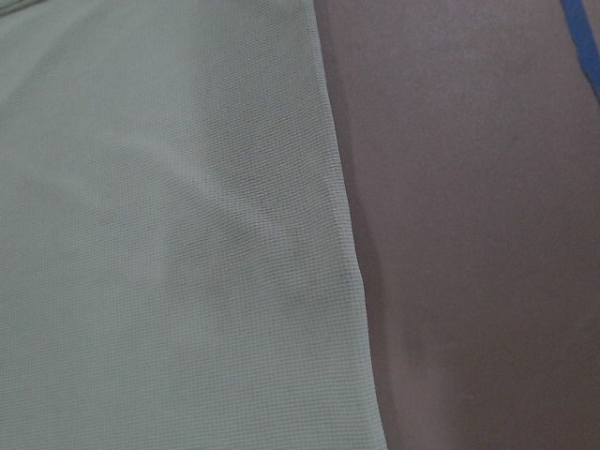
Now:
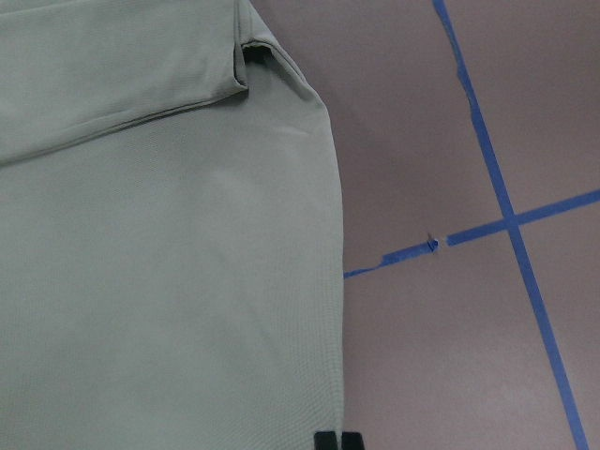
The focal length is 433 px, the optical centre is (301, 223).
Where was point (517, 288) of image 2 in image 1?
out of view
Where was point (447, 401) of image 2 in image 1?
out of view
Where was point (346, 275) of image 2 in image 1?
out of view
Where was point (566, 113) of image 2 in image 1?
out of view
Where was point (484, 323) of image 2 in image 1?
out of view
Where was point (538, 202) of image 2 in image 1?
out of view
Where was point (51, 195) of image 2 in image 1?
out of view
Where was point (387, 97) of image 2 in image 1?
[471, 208]
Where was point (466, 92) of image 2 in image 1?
out of view
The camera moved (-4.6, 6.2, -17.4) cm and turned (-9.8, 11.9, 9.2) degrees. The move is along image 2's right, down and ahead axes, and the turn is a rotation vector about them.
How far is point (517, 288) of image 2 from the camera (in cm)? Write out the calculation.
Same point in image 1: out of view, so can't triangulate
Depth by eye ≈ 38.4 cm
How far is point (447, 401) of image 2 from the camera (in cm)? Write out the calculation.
Same point in image 1: out of view, so can't triangulate
Depth by eye ≈ 38.8 cm
